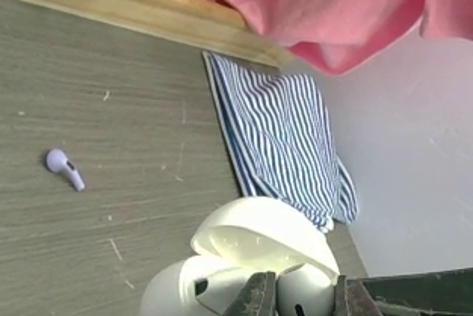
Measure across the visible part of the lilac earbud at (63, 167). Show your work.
True size ≈ 3.3 cm
Edges: (47, 151), (83, 188)
Size in the image = √((83 − 47)² + (188 − 151)²) = 52 px
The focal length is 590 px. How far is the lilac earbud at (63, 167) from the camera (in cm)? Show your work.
Distance from the camera = focal length × true size ÷ size in the image = 590 × 3.3 ÷ 52 = 37.4 cm
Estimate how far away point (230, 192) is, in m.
0.56
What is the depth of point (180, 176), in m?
0.51
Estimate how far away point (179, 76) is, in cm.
57.2
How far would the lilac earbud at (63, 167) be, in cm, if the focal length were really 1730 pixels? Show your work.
Distance from the camera = focal length × true size ÷ size in the image = 1730 × 3.3 ÷ 52 = 109.8 cm
